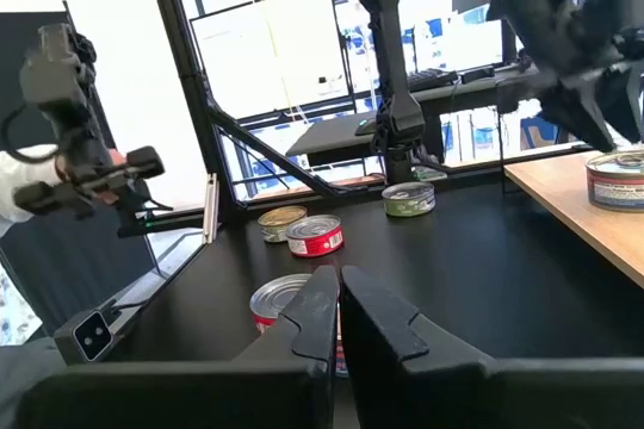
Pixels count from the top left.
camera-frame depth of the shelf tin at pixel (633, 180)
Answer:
Around 38 cm
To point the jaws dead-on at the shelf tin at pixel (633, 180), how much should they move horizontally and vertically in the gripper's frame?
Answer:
Right: 32 cm, then down: 5 cm
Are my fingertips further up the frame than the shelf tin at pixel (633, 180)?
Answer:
No
